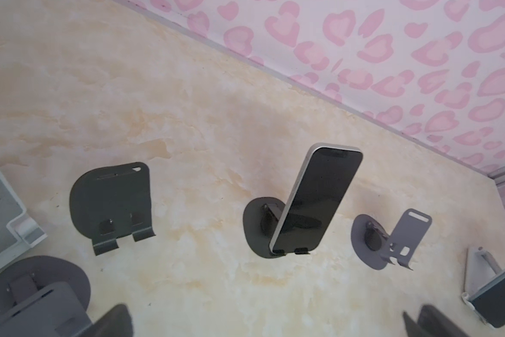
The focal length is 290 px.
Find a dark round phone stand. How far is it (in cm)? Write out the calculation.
Pixel: (257, 216)
Endpoints: (263, 197), (264, 257)
Apparent size = sqrt((264 - 263)^2 + (257 - 197)^2) = 60 px
Actual size ≈ 8.0 cm
Depth = focal length * actual size / apparent size = 290 * 8.0 / 60 = 38.7 cm
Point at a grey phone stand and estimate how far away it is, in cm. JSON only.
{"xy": [366, 229], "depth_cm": 49.7}
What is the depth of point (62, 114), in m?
0.354
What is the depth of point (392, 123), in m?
0.696
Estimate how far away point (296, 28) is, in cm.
52.1
